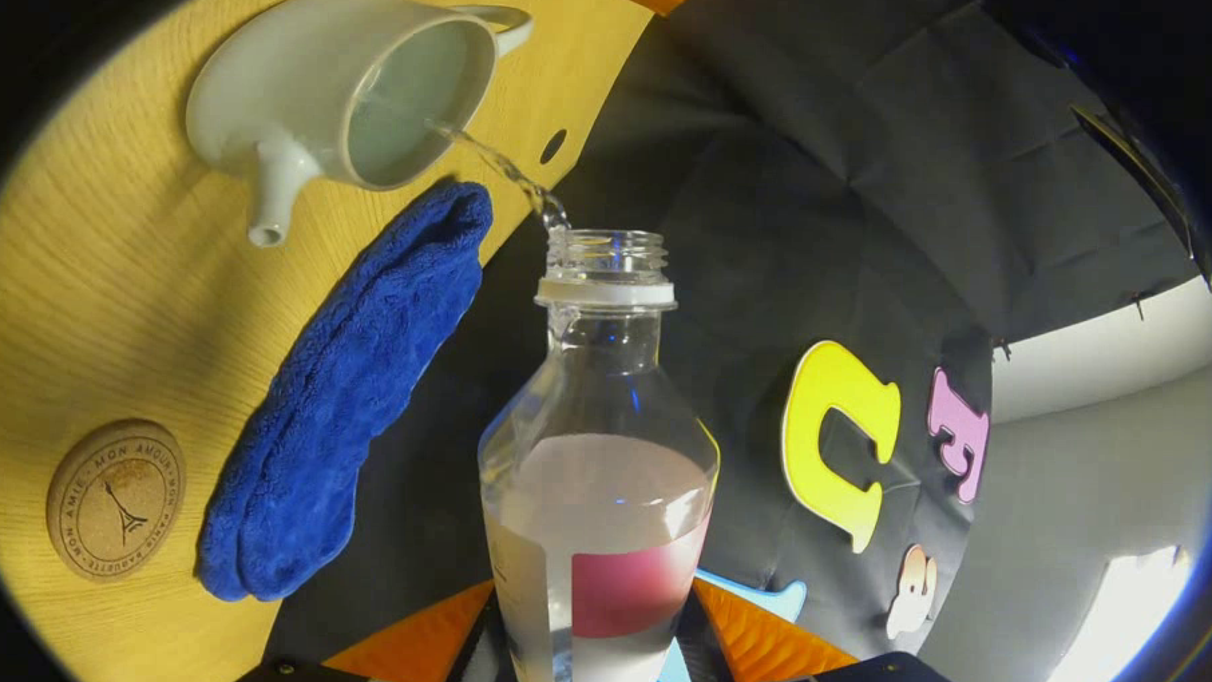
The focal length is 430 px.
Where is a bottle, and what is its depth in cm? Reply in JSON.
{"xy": [599, 458], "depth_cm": 8.0}
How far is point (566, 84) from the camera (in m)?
0.32
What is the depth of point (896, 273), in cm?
56.5
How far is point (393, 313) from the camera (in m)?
0.25
